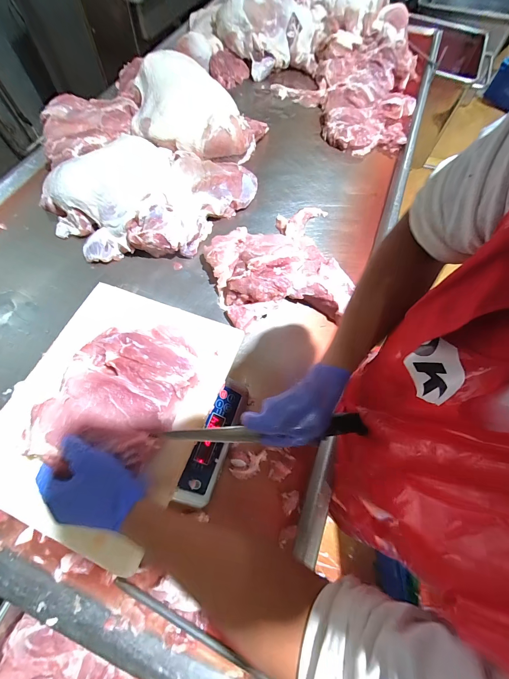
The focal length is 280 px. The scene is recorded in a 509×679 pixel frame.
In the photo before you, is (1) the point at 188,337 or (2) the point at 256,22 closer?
(1) the point at 188,337

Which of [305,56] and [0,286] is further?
[305,56]

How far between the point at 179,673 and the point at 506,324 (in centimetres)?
60.4

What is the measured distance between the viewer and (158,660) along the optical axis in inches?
16.11

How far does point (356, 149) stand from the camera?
3.083 feet

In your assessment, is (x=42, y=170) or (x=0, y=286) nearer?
(x=0, y=286)

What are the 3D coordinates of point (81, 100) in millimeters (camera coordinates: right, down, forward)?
(-577, -797, 928)

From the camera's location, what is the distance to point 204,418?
0.424 meters

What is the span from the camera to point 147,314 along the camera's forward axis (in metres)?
0.472

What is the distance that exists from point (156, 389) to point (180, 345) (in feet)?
0.252

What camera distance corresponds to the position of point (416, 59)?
1.233 meters

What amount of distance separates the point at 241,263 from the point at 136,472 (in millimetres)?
484

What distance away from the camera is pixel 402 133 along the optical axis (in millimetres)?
1000

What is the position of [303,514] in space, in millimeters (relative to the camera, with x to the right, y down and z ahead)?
(86, 309, 490)

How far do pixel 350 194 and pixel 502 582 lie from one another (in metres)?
0.940

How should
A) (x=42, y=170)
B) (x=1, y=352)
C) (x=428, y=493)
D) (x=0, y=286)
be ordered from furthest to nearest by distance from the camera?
(x=42, y=170) > (x=0, y=286) > (x=1, y=352) > (x=428, y=493)

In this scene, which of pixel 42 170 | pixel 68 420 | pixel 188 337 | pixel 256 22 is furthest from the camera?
pixel 256 22

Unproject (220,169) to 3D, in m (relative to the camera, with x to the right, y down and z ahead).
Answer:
(-0.096, -0.480, 0.784)

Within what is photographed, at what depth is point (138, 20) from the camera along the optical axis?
136.0cm

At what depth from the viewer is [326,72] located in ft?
3.581

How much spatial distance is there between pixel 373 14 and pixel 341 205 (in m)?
0.933

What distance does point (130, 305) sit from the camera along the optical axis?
19.48 inches

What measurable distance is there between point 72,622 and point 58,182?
886 mm
